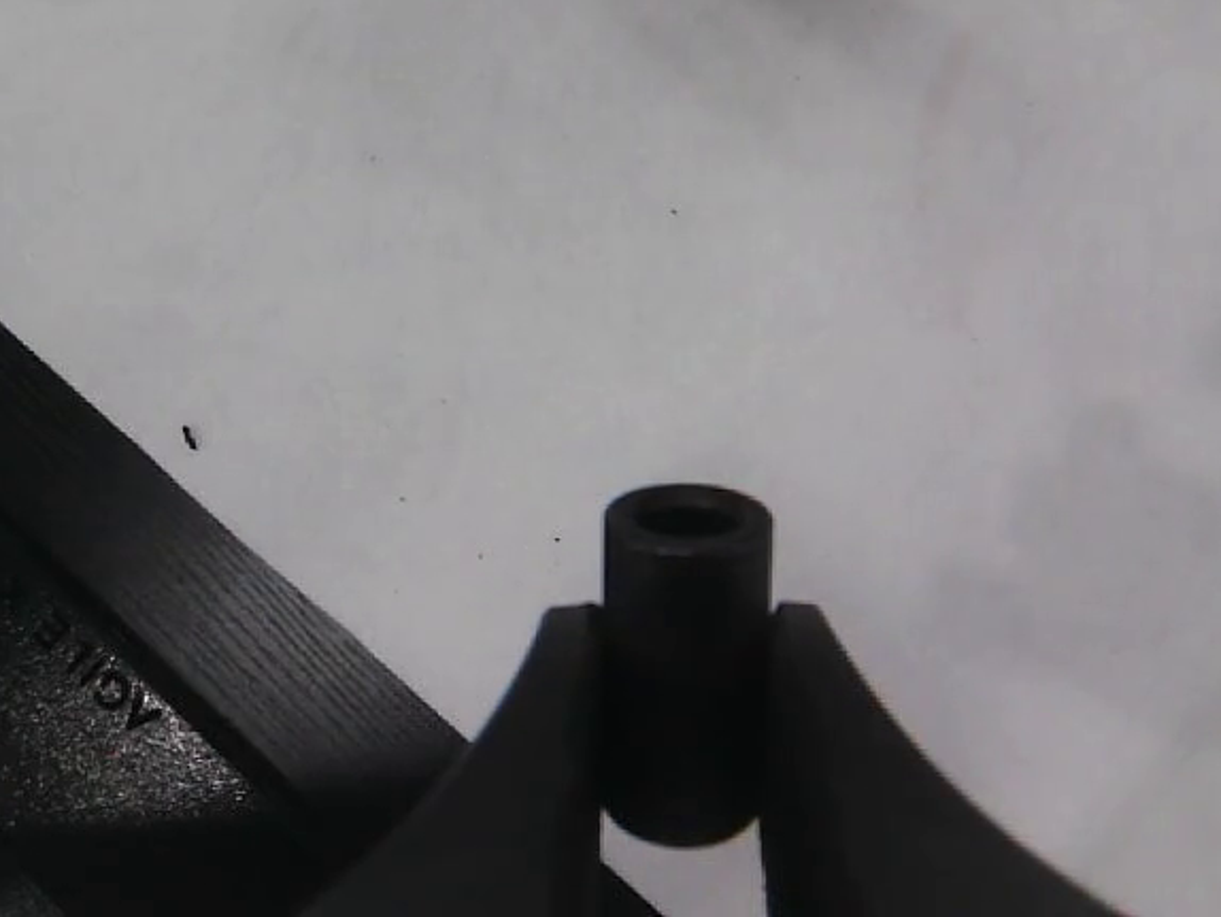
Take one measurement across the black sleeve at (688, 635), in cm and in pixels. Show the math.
Real size ≈ 3.8 cm
Opposite edges: (688, 484), (688, 847)
Size in pixels = 847 - 484 = 363 px
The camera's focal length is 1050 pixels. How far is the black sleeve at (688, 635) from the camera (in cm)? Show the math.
Depth = focal length · real size / size in pixels = 1050 · 3.8 / 363 = 11.0 cm
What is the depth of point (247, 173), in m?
0.34
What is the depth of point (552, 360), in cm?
32.4
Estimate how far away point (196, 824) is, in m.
0.31
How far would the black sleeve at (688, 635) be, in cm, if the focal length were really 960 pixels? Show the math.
Depth = focal length · real size / size in pixels = 960 · 3.8 / 363 = 10.0 cm
